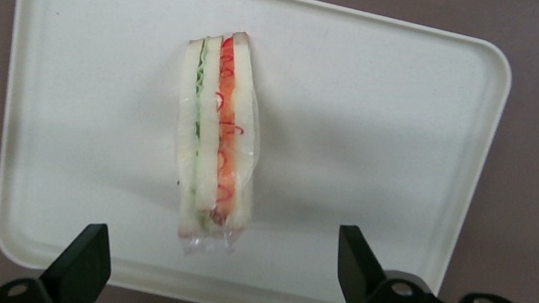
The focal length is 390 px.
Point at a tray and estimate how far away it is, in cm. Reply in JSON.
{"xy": [363, 130], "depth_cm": 31.5}
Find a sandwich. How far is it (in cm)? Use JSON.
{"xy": [217, 143], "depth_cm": 24.7}
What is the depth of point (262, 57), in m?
0.305
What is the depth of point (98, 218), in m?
0.333
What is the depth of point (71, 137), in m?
0.320
